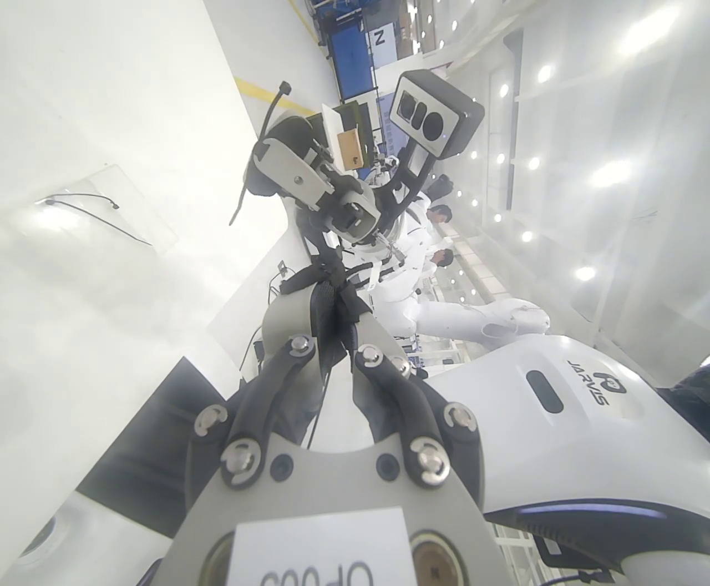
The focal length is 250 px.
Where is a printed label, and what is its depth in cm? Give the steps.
Position in the image: (318, 546)
Edges: (231, 546), (409, 546)
Size in pixels = 409 − 231 = 178 px
Actual size ≈ 3.4 cm
Depth = focal length × actual size ÷ size in pixels = 250 × 3.4 ÷ 178 = 4.8 cm
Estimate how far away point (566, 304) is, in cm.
424.2
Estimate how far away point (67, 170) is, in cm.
25.0
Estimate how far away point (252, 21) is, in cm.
220.3
